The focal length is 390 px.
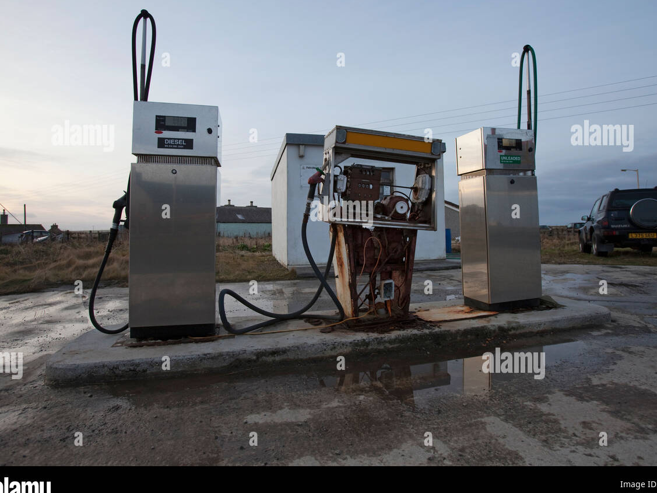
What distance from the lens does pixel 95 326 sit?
148 inches

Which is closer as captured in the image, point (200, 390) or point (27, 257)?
point (200, 390)

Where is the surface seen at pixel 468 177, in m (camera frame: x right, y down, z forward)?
(1.79, -0.88, 4.93)

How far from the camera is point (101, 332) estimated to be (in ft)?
13.3

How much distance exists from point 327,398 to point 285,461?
0.81 m

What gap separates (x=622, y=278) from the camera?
833 cm

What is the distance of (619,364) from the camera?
3275 mm

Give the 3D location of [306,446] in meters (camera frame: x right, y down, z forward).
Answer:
(-0.12, 1.08, 2.17)

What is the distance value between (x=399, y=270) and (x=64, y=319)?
15.8ft

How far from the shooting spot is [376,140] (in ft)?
13.0

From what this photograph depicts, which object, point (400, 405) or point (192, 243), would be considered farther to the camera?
point (192, 243)

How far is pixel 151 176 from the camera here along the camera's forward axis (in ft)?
11.9

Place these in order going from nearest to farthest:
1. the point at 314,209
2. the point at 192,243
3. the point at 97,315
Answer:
the point at 192,243
the point at 97,315
the point at 314,209

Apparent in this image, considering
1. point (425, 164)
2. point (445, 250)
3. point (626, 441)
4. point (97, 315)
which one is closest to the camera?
point (626, 441)

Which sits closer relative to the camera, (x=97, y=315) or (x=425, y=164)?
(x=425, y=164)

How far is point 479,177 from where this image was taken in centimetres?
473

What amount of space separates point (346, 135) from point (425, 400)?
2.49 meters

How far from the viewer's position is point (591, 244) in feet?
44.3

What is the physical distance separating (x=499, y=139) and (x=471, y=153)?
347 mm

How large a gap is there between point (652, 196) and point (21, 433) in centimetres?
1492

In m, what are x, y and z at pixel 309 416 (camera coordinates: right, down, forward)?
(-0.12, 1.08, 2.53)

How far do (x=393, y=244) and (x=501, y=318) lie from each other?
1551 millimetres

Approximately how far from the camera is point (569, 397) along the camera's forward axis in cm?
267
